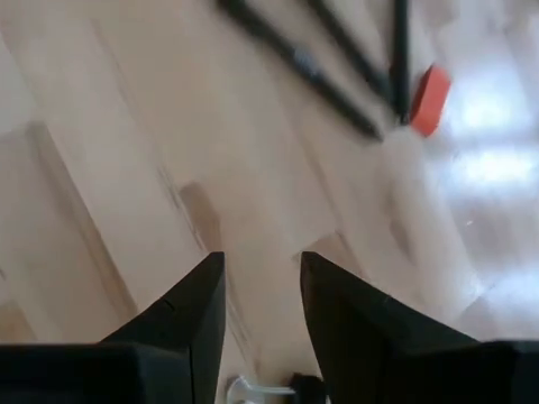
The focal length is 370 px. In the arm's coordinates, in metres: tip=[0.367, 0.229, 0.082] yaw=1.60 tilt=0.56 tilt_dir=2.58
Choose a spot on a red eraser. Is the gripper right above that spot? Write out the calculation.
Red eraser: at (435, 84)
Going straight down, the gripper lands at: (200, 251)
Error right in the picture ≈ 0.167 m
Error up in the picture ≈ 0.115 m
Picture right, in the arm's axes = (cos(yaw), sin(yaw)) = (cos(1.60), sin(1.60)) = (-0.029, 1.000)
Picture up, in the arm's axes = (-sin(yaw), cos(yaw)) = (-1.000, -0.029)
Move = error right × picture right + error up × picture up = 0.167 × (-0.029, 1.000) + 0.115 × (-1.000, -0.029) = (-0.120, 0.164) m
New position = tip + move = (0.367, 0.229) + (-0.120, 0.164) = (0.247, 0.393) m
Distance to move = √((-0.120)² + 0.164²) = 0.203 m
Lined up (within 0.02 m)? 0.203 ≥ 0.02, so no
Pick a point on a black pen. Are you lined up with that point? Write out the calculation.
Black pen: at (300, 61)
Going straight down, the gripper lands at: (200, 251)
Error right in the picture ≈ 0.056 m
Error up in the picture ≈ 0.110 m
Picture right, in the arm's axes = (cos(yaw), sin(yaw)) = (cos(1.60), sin(1.60)) = (-0.029, 1.000)
Picture up, in the arm's axes = (-sin(yaw), cos(yaw)) = (-1.000, -0.029)
Move = error right × picture right + error up × picture up = 0.056 × (-0.029, 1.000) + 0.110 × (-1.000, -0.029) = (-0.112, 0.053) m
New position = tip + move = (0.367, 0.229) + (-0.112, 0.053) = (0.255, 0.282) m
Distance to move = √((-0.112)² + 0.053²) = 0.124 m
Lined up (within 0.02 m)? 0.124 ≥ 0.02, so no
